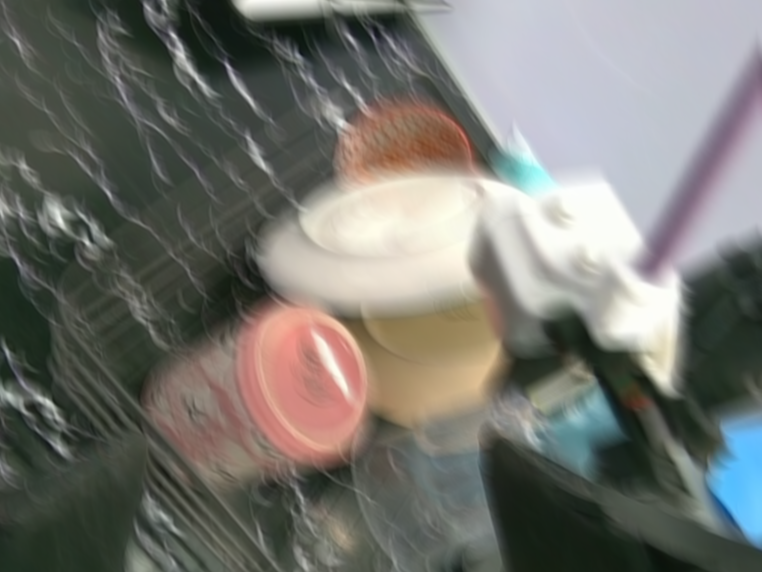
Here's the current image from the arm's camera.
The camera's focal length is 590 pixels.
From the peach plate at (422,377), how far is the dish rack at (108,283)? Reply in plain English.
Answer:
The peach plate at (422,377) and the dish rack at (108,283) are 8.6 inches apart.
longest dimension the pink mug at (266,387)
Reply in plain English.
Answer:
The longest measurement of the pink mug at (266,387) is around 4.6 inches.
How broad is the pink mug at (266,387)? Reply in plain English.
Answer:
The real-world width of the pink mug at (266,387) is close to 3.1 inches.
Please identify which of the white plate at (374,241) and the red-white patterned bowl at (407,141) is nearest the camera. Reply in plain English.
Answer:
Weighing the white plate at (374,241) against the red-white patterned bowl at (407,141) for camera distance, the nearer is the white plate.
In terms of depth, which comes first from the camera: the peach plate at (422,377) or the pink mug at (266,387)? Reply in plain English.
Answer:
Of the peach plate at (422,377) and the pink mug at (266,387), nearest the camera position is the pink mug.
